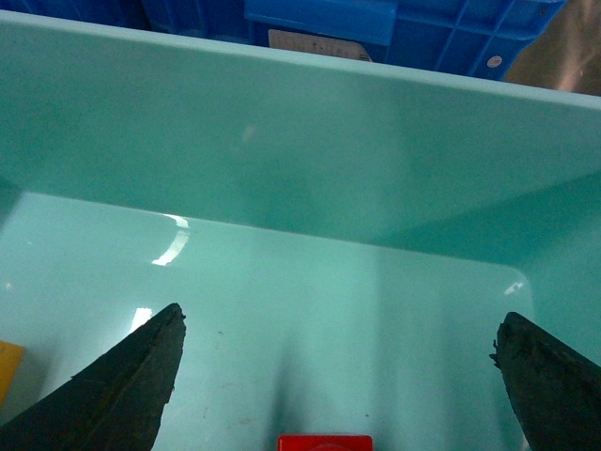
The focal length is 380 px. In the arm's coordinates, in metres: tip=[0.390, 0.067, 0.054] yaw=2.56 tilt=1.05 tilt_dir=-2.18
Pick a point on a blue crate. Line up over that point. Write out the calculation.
Blue crate: at (474, 38)
Going straight down, the gripper lands at: (320, 371)
Gap right in the image ≈ 0.109 m
Gap up in the image ≈ 0.224 m
Image right, in the arm's axes = (cos(yaw), sin(yaw)) = (cos(2.56), sin(2.56)) = (-0.836, 0.549)
Image up, in the arm's axes = (-sin(yaw), cos(yaw)) = (-0.549, -0.836)
Move = gap right · image right + gap up · image up = 0.109 · (-0.836, 0.549) + 0.224 · (-0.549, -0.836) = (-0.214, -0.127) m
New position = tip + move = (0.390, 0.067) + (-0.214, -0.127) = (0.176, -0.060) m
Distance to move = √((-0.214)² + (-0.127)²) = 0.249 m
Lined up to begin with (within 0.02 m)? 0.249 ≥ 0.02, so no
